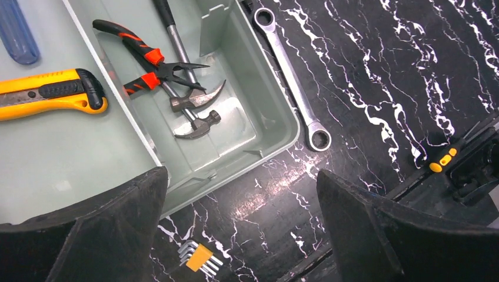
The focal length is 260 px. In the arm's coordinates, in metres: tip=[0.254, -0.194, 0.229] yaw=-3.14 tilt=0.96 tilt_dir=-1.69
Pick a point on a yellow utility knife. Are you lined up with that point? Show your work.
Yellow utility knife: pixel (66, 89)
Spot straight below the gripper: (219, 168)
Offset right in the picture ≈ -0.129 m
Offset up in the picture ≈ 0.064 m
Picture right, in the arm's axes = (cos(yaw), sin(yaw)) = (cos(-3.14), sin(-3.14)) = (-1.000, -0.002)
Picture up, in the arm's axes = (-sin(yaw), cos(yaw)) = (0.002, -1.000)
Move = offset right · picture right + offset up · picture up = -0.129 · (-1.000, -0.002) + 0.064 · (0.002, -1.000) = (0.129, -0.064) m
New position = tip + move = (0.254, -0.194) + (0.129, -0.064) = (0.383, -0.258) m
Distance to move = √(0.129² + (-0.064)²) = 0.144 m
Lined up (within 0.02 m)? 0.144 ≥ 0.02, so no
